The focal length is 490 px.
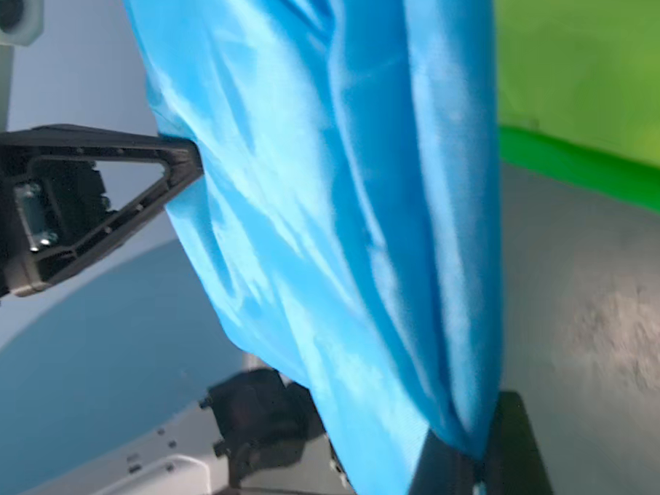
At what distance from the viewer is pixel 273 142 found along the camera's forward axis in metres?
0.093

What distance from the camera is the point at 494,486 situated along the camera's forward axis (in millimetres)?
73

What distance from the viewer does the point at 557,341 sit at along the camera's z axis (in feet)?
1.114

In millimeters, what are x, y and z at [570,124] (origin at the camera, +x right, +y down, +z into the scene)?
(111, -52, 203)

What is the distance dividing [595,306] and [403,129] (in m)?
0.294

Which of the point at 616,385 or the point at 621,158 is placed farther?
the point at 616,385

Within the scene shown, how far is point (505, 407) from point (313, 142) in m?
0.055

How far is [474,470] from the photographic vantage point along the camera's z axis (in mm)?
78

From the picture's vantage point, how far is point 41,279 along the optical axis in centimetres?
22.9

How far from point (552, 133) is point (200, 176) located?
0.530 feet

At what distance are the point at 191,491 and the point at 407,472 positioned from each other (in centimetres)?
47.5

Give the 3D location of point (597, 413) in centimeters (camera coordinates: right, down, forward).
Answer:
(18.2, 10.7, 31.9)

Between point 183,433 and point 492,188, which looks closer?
point 492,188

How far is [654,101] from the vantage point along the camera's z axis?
166 millimetres

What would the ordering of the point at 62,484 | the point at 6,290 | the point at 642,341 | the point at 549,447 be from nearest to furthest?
the point at 6,290, the point at 642,341, the point at 549,447, the point at 62,484

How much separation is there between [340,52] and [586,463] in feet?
1.181

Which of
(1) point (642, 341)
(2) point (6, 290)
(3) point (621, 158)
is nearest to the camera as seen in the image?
(3) point (621, 158)

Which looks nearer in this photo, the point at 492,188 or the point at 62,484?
the point at 492,188

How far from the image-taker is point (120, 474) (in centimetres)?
51.4

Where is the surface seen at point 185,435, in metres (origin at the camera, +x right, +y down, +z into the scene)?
(-0.122, 0.157, 0.535)

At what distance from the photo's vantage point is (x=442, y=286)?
7.6cm

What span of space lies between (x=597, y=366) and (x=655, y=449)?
0.055 meters

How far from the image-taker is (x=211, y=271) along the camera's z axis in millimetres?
238
